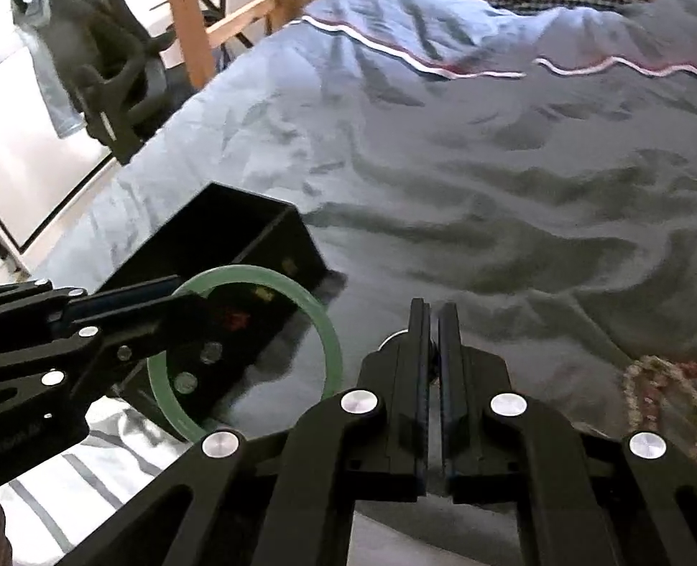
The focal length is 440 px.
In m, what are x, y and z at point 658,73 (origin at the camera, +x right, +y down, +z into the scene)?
(0.301, -0.201, 0.322)

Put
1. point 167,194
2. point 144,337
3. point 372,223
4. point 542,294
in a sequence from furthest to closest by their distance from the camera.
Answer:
point 167,194
point 372,223
point 542,294
point 144,337

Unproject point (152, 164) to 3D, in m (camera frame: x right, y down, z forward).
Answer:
(-0.221, -0.119, 0.445)

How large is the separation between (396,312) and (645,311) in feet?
0.507

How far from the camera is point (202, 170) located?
17.13 inches

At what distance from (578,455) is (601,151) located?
11.64 inches

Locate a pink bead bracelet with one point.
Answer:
(680, 402)

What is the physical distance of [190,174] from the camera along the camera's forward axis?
1.425 feet

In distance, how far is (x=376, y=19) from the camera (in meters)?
0.487

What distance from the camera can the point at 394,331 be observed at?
0.277 metres

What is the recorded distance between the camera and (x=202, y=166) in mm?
437

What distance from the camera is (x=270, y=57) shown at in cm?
48.4

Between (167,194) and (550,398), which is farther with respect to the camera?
(167,194)

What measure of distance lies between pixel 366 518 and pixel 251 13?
2.735 ft

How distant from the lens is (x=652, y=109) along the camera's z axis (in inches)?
11.64

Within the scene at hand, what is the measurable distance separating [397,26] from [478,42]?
0.104 meters

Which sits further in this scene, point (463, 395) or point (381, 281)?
point (381, 281)

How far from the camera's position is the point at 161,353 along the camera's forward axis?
0.147 meters
